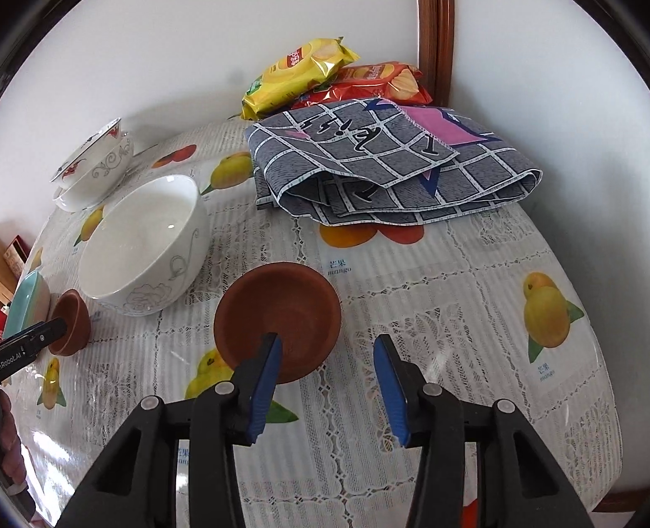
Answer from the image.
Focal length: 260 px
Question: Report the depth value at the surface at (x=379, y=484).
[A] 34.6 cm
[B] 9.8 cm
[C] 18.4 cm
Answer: [B] 9.8 cm

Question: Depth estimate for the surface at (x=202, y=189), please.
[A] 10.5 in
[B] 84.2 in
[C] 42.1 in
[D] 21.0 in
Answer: [A] 10.5 in

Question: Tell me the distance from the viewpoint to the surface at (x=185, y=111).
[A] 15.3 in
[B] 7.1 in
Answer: [A] 15.3 in

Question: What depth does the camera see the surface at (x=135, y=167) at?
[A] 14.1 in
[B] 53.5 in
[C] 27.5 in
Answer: [A] 14.1 in

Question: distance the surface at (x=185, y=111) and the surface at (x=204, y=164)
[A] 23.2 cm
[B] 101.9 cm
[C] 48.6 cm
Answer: [A] 23.2 cm

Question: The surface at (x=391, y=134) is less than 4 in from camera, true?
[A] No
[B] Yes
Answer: [A] No

